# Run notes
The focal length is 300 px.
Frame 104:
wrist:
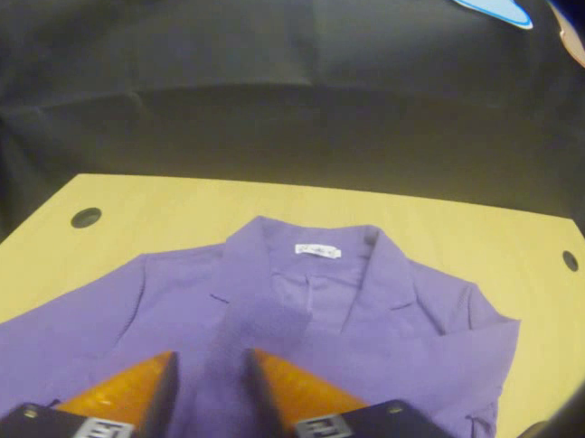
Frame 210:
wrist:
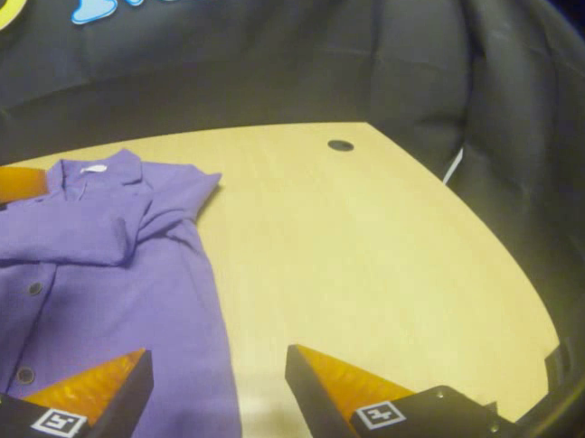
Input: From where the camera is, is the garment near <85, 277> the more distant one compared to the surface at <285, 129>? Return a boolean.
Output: False
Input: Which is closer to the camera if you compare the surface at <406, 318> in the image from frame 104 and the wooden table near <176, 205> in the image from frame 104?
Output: The surface at <406, 318> in the image from frame 104.
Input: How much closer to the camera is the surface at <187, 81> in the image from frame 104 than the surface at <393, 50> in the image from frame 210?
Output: 7.7 in.
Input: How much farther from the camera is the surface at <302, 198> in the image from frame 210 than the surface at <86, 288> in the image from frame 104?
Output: 6.6 in.
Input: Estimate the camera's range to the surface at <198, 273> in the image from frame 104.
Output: 11.5 in.
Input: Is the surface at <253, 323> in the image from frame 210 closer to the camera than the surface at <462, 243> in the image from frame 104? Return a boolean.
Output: True
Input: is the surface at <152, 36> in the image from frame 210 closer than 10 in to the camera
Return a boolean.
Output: False
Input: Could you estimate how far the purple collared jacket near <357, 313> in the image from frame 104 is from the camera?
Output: 10.4 in.
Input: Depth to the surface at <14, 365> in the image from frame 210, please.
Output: 5.8 in.
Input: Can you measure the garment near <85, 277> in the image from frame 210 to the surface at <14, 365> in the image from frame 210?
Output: 5.8 in.
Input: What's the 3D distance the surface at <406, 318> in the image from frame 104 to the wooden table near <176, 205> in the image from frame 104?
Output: 13.9 in.
